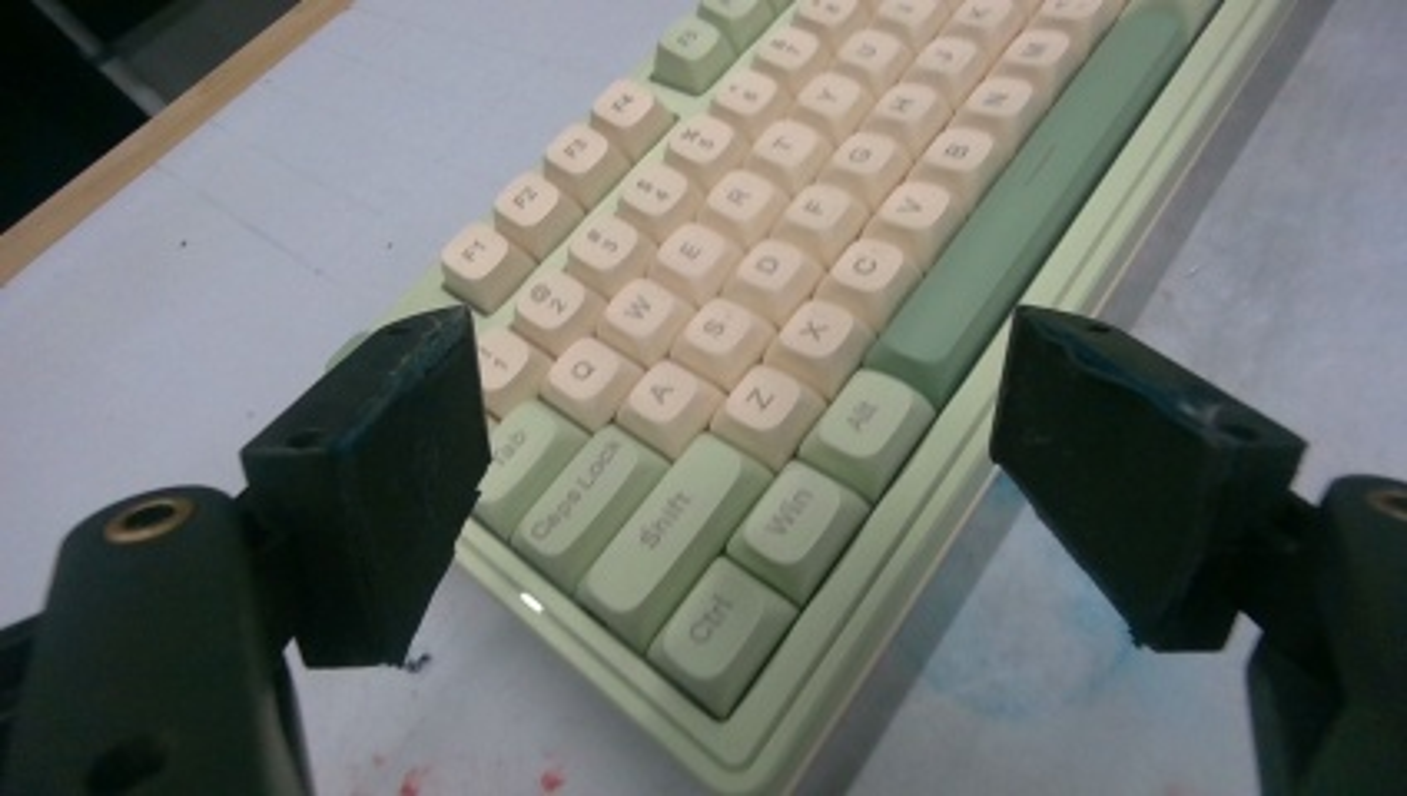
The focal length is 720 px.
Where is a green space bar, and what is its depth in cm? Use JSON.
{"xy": [934, 339], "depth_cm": 14.1}
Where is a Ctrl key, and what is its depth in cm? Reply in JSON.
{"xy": [725, 628], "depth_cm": 12.2}
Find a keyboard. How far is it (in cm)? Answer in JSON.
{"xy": [867, 170], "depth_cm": 16.6}
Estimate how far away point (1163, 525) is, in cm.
7.8
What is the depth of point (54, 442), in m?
0.241
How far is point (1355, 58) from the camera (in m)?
0.184
